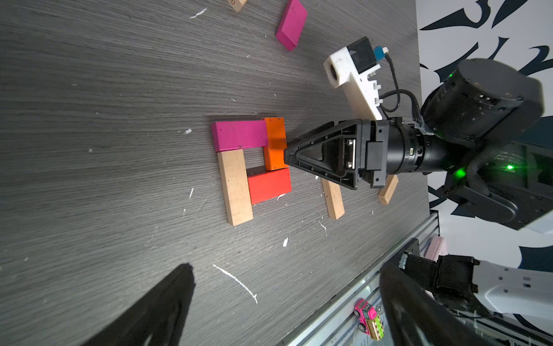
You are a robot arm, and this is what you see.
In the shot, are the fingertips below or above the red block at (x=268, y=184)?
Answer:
below
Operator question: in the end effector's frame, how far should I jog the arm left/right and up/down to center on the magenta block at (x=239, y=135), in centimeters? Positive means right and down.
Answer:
[-4.5, -2.2]
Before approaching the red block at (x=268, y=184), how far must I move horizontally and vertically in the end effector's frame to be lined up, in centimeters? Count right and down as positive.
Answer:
[-1.5, 3.4]
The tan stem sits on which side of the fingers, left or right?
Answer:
left
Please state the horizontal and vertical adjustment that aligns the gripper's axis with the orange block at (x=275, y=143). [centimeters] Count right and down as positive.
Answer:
[-0.7, -0.4]
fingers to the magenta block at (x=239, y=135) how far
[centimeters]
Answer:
14.8
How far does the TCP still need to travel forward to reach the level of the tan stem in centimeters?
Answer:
11.3
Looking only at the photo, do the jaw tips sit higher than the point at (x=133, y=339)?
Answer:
yes
